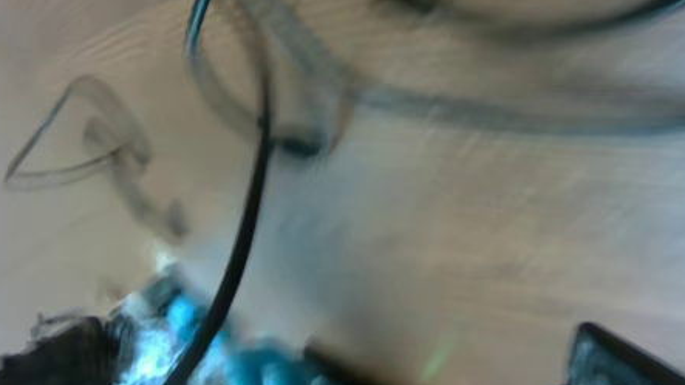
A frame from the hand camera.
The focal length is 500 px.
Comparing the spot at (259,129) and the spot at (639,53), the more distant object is the spot at (259,129).
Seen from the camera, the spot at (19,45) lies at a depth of six hundred thirty-eight millimetres.
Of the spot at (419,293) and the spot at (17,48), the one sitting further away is the spot at (17,48).
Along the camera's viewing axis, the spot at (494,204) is two hundred nine millimetres out.
